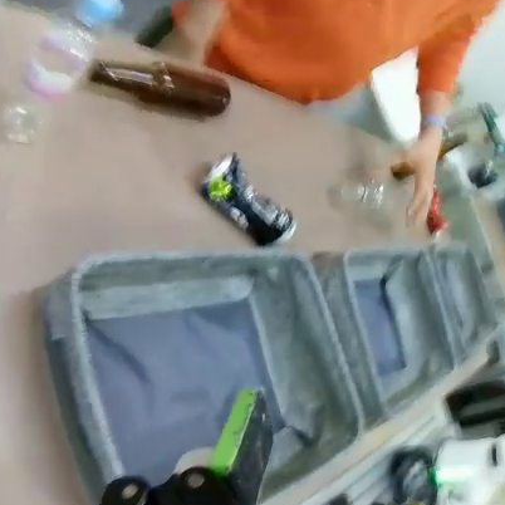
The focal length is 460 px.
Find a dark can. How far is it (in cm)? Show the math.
Location: (246, 199)
Edges: (211, 168), (282, 241)
Size in pixels = √((282 - 211)² + (241 - 168)²) = 102 px
True size ≈ 12.4 cm
Distance = focal length · true size / size in pixels = 460 · 12.4 / 102 = 55.9 cm
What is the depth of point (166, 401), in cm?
39.3
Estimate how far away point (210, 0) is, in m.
0.596
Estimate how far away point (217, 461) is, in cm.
10.6
